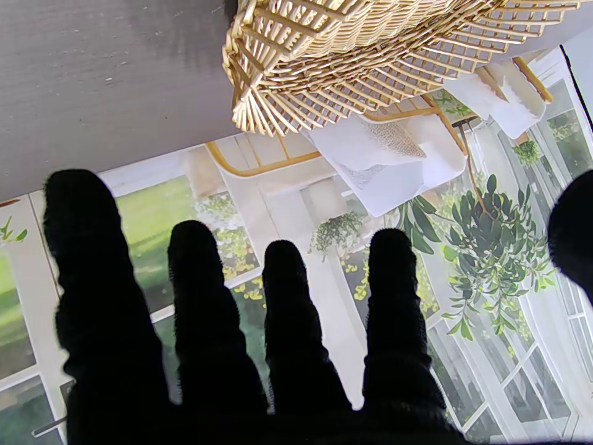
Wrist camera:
[request] Is the spot at pixel (534, 414) or is the spot at pixel (67, 146) the farther one from the camera?
[reply] Probably the spot at pixel (534, 414).
[request] Estimate the camera's range to the spot at pixel (309, 253). [meters] Round it.
[reply] That's 0.55m.
[request] Depth estimate for the spot at pixel (484, 403), please. [meters] Round it.
[reply] It's about 0.71m away.
[request] Give me the depth of the spot at pixel (575, 117). [meters] Round it.
[reply] 1.19m.
[request] I'd like the distance from the camera to the spot at pixel (142, 25). [meters] Round it.
[reply] Close to 0.21m.
